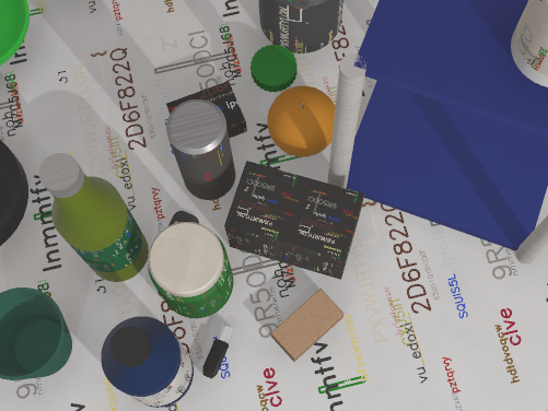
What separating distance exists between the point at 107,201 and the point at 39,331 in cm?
19.8

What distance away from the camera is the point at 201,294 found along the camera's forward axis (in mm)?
766

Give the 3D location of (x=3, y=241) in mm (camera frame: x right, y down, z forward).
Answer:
(-267, 35, 866)

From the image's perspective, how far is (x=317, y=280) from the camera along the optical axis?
0.854m

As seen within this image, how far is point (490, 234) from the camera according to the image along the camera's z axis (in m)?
0.854

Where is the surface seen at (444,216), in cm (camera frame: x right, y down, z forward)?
(16.9, 1.1, 86.1)

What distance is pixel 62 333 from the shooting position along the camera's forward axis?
0.765 metres

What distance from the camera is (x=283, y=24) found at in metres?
0.875

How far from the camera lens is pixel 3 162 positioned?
0.863m

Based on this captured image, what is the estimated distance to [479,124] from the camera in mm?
891

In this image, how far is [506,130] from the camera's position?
88.8 centimetres

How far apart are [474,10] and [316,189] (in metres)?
0.236

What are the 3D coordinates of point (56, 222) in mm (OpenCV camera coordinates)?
(-180, 14, 723)

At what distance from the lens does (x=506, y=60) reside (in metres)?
0.627
